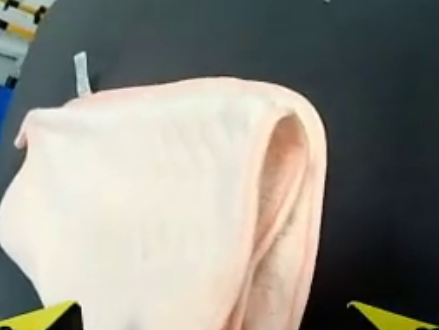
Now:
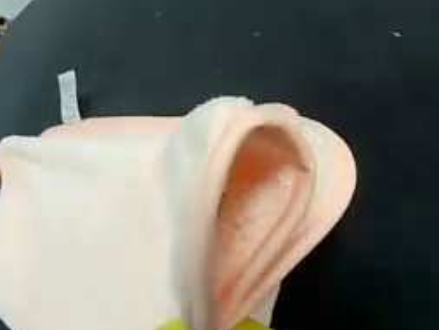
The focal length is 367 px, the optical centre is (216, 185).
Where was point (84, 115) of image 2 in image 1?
[94, 88]
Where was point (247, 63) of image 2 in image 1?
[223, 36]
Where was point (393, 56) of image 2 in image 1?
[334, 19]
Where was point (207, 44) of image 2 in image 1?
[196, 22]
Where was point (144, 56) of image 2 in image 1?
[150, 36]
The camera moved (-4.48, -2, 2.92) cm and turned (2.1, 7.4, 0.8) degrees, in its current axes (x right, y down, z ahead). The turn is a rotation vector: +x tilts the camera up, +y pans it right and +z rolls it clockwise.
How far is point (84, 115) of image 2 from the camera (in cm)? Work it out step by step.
In image 1: (94, 88)
Lens distortion: too large to triangulate
Depth ≈ 30.9 cm
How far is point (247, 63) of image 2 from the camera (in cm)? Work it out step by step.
In image 1: (223, 36)
Lens distortion: too large to triangulate
Depth ≈ 20.3 cm
